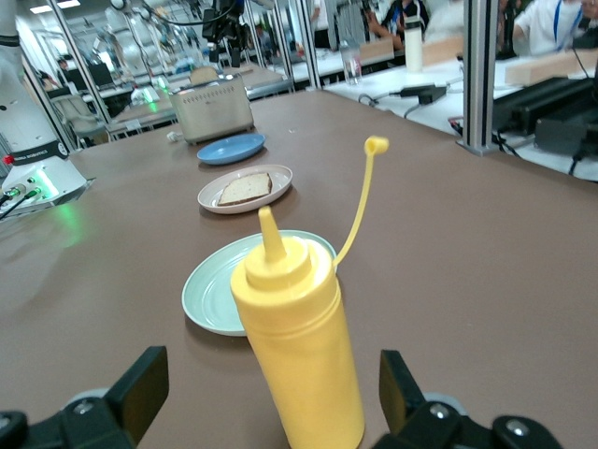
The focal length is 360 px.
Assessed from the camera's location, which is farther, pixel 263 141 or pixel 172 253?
pixel 263 141

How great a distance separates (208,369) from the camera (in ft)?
1.197

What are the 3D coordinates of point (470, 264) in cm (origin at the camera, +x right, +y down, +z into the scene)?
(19.9, 4.5, 42.3)

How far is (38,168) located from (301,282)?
106.8 centimetres

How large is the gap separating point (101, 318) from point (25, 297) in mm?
193

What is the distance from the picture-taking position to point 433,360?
32.1 cm

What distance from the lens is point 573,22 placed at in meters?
1.636

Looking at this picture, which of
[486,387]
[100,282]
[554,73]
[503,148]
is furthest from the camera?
[554,73]

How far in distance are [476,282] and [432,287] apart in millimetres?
47

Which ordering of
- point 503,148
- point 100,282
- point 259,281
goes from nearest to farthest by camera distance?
point 259,281 → point 100,282 → point 503,148

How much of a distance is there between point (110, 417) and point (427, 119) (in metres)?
0.999

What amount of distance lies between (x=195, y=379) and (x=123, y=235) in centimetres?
44.3

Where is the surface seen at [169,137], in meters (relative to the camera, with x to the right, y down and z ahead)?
(-0.496, -0.332, 1.356)

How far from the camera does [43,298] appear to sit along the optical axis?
55.8 cm

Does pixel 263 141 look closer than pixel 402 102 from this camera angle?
Yes

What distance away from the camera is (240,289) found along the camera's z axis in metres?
0.198

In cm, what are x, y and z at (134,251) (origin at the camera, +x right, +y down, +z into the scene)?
(-29.5, 4.4, 63.4)

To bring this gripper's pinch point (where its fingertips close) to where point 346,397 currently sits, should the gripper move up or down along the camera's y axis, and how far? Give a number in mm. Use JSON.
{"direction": "down", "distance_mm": 53}

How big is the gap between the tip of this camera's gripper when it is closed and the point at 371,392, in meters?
0.180

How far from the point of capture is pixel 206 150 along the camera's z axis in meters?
1.055

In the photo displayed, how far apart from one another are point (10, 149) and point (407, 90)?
119.4 cm

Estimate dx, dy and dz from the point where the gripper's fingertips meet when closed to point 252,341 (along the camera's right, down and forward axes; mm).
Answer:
(-17, 7, 46)

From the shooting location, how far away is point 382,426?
11.03 inches

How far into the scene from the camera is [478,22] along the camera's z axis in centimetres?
59.9

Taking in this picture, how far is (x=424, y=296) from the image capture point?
15.45 inches

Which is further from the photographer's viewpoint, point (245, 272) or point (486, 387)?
point (486, 387)

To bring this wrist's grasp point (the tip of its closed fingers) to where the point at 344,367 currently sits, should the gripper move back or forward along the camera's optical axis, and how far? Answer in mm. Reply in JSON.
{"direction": "forward", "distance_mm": 63}
